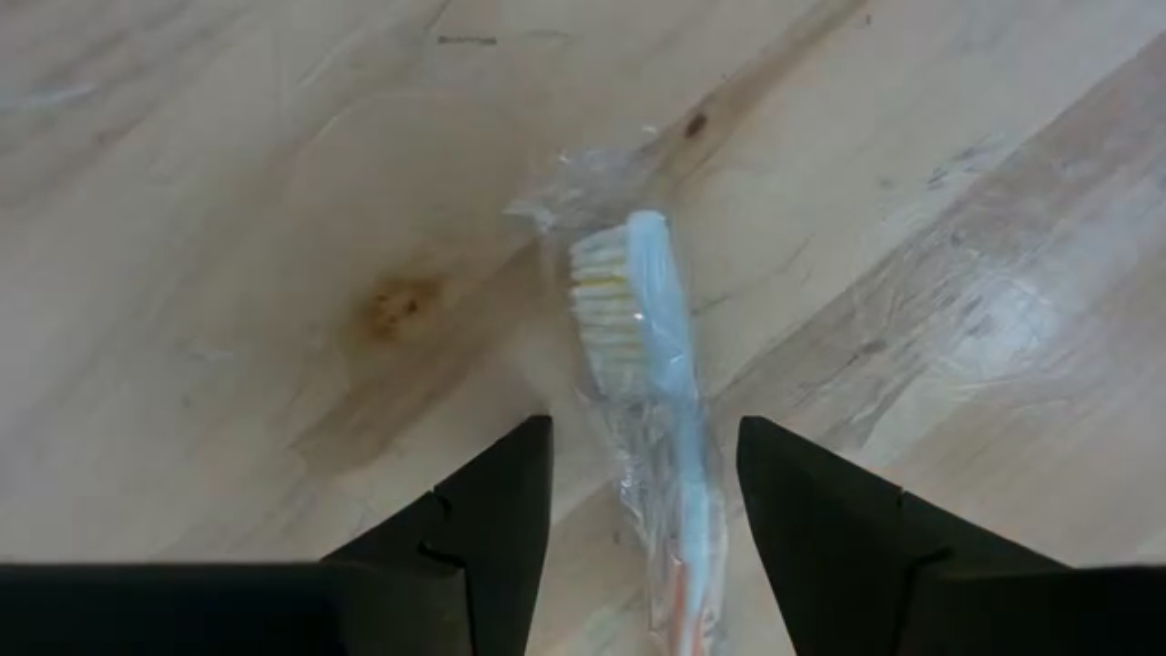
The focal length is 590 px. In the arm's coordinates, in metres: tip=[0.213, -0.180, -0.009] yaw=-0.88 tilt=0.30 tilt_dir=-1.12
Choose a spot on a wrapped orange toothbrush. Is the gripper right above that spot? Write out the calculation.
Wrapped orange toothbrush: at (642, 385)
Going straight down, the gripper lands at: (642, 436)
Offset right in the picture: about -0.002 m
Offset up in the picture: about 0.013 m
Picture right, in the arm's axes = (cos(yaw), sin(yaw)) = (cos(-0.88), sin(-0.88)) = (0.637, -0.771)
Picture up, in the arm's axes = (-sin(yaw), cos(yaw)) = (0.771, 0.637)
Move = offset right * picture right + offset up * picture up = -0.002 * (0.637, -0.771) + 0.013 * (0.771, 0.637) = (0.009, 0.010) m
Goal = tip + move = (0.213, -0.180) + (0.009, 0.010) = (0.222, -0.170) m
Distance to move = sqrt(0.009^2 + 0.010^2) = 0.013 m
Lined up (within 0.02 m)? 0.013 < 0.02, so yes
